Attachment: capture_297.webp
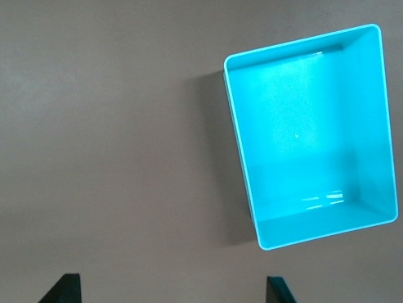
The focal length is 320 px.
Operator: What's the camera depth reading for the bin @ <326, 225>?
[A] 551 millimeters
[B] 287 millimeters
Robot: A
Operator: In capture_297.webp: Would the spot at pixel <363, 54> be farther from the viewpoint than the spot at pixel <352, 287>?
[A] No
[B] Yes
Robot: A
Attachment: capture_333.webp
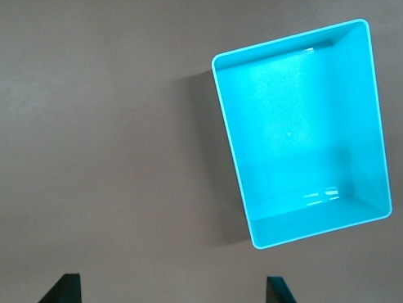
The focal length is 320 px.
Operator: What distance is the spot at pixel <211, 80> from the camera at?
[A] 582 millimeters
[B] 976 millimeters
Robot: A
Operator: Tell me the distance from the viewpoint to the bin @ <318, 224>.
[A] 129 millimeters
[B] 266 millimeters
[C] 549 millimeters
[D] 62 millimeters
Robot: C
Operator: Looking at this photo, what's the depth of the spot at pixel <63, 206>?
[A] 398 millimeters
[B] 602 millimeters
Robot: B
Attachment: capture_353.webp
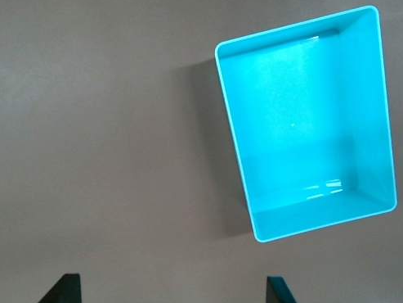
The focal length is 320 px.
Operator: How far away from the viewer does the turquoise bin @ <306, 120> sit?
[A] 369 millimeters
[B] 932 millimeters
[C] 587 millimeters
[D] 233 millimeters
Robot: C
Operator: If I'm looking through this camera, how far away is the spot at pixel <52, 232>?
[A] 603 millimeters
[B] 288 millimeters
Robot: A
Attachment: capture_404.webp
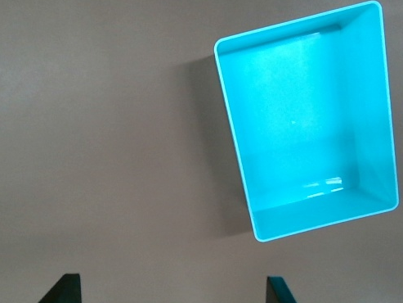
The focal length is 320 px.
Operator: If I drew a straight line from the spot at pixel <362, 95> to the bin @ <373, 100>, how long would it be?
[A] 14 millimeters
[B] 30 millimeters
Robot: B
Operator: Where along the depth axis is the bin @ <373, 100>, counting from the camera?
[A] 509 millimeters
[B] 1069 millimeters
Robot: A
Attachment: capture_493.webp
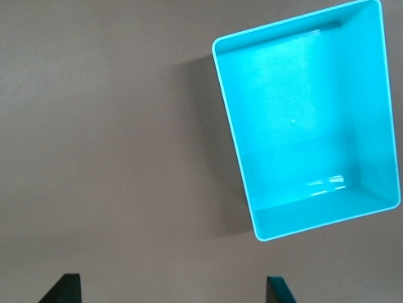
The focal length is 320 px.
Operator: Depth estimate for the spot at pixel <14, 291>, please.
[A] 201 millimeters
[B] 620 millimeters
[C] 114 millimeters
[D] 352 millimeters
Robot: B
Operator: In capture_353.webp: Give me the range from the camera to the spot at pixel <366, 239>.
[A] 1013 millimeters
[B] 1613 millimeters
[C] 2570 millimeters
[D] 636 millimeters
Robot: D
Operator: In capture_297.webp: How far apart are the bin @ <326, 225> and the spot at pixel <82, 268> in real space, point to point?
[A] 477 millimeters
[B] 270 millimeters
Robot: A
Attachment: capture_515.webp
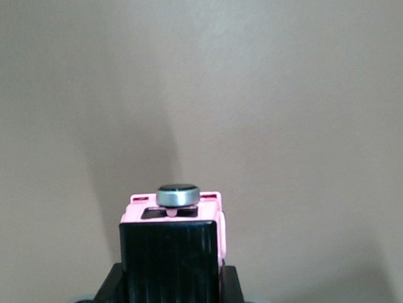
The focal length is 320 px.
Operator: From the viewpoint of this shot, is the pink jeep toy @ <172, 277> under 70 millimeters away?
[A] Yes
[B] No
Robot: B
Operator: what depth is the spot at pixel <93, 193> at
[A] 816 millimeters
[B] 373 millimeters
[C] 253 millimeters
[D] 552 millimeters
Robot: C
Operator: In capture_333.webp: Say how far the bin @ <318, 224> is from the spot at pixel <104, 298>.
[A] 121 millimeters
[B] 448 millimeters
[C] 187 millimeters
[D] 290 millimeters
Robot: B
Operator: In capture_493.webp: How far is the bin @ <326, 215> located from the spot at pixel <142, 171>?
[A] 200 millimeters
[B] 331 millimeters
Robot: B
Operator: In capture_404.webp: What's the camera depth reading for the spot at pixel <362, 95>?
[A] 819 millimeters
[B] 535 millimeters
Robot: B
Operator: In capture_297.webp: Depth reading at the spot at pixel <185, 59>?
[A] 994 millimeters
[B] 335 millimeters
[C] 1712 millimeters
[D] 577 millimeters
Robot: D
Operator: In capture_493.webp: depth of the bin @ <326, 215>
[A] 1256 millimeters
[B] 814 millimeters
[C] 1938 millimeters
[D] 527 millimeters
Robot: D
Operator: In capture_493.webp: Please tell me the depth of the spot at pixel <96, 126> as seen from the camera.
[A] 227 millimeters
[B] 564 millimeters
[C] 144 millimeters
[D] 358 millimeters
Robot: B
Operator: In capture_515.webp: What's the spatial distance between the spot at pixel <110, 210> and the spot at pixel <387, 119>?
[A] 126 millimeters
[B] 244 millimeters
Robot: B
